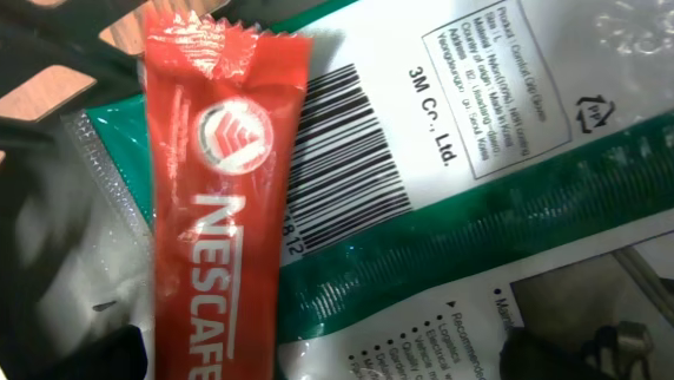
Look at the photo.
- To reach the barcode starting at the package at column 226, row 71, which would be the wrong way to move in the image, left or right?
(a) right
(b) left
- b
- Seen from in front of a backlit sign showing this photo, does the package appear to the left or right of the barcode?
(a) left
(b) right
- a
